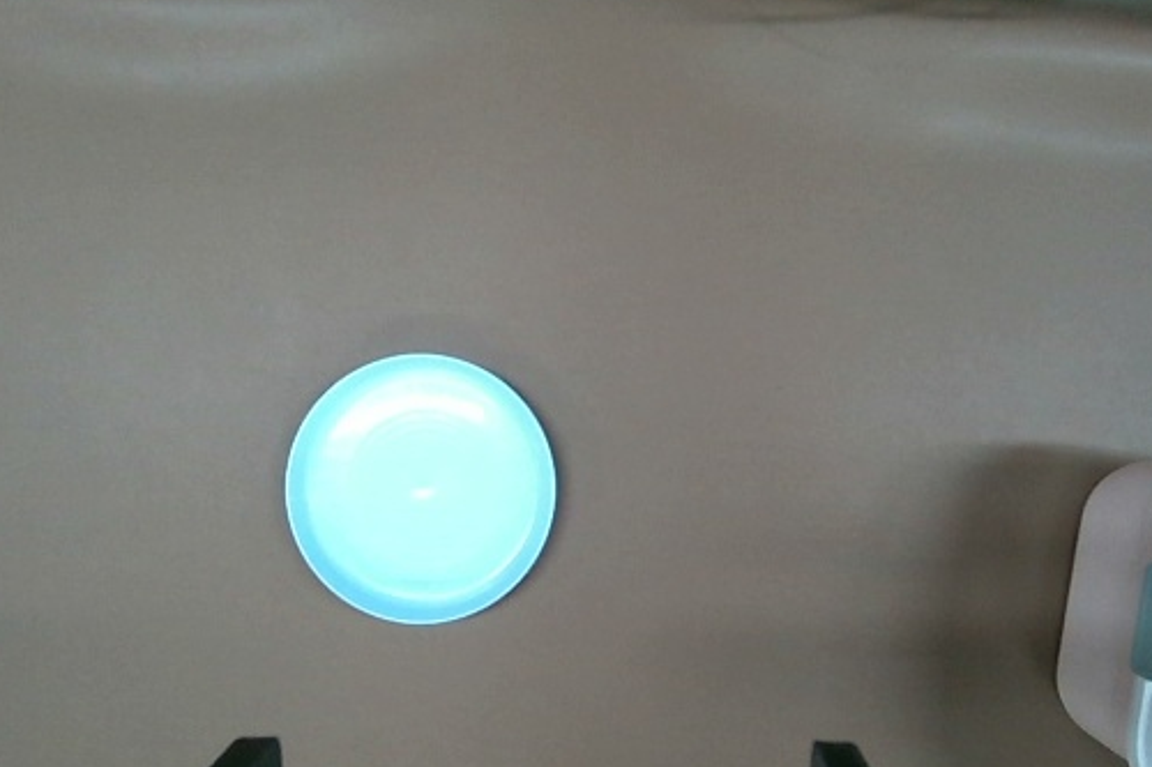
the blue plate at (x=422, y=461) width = 18.5 cm
